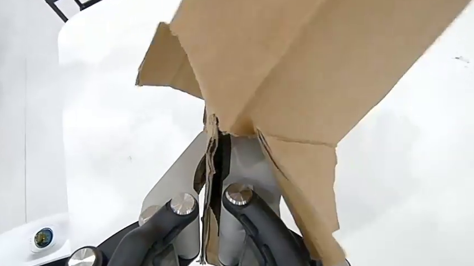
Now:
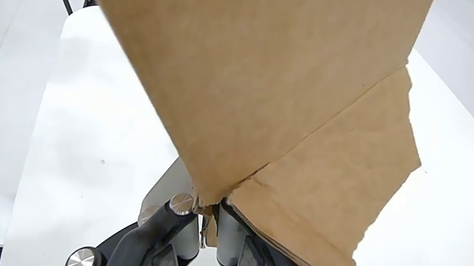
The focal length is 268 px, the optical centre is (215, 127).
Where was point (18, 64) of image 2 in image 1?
[47, 91]
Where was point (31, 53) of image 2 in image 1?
[54, 77]
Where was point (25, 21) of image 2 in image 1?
[38, 50]
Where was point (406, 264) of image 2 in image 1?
[464, 169]
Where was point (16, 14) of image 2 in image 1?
[28, 46]
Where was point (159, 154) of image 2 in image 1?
[179, 133]
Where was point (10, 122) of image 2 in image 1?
[60, 144]
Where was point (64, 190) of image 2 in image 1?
[106, 192]
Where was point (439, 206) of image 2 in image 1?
out of view
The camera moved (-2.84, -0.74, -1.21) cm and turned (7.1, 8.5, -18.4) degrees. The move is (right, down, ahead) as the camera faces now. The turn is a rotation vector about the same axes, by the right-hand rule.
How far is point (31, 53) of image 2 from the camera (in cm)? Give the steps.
In image 1: (54, 77)
Lens distortion: small
With the camera's turn undone = (54, 77) rotated by (-7.1, -8.5, 18.4) degrees = (22, 49)
Shift in x = 22 - 31 = -9 px, too small to triangulate
Depth by eye: about 128.5 cm
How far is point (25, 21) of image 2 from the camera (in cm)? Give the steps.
In image 1: (38, 50)
Lens distortion: small
With the camera's turn undone = (38, 50) rotated by (-7.1, -8.5, 18.4) degrees = (16, 17)
Shift in x = 16 - 25 = -9 px, too small to triangulate
Depth by eye: about 142.4 cm
